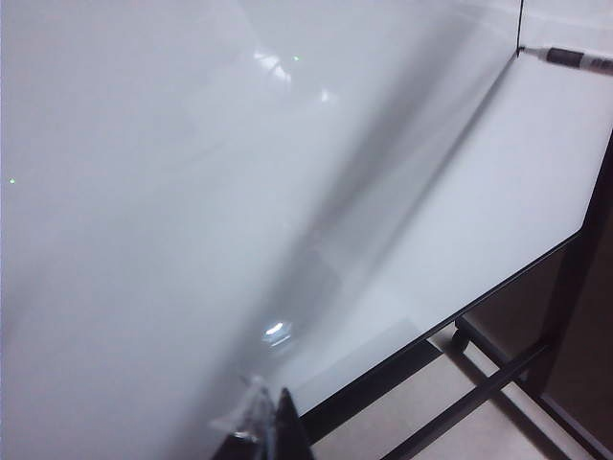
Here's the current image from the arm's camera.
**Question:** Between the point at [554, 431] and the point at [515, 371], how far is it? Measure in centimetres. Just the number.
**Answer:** 25.1

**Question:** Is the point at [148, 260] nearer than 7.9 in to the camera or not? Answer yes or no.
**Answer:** No

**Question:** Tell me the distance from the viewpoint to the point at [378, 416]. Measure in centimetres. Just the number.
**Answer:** 121.4

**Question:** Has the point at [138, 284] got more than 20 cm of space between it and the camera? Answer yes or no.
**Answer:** Yes

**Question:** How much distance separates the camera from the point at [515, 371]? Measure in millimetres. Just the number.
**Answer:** 1001

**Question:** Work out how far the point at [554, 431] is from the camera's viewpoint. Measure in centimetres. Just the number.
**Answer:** 109.6

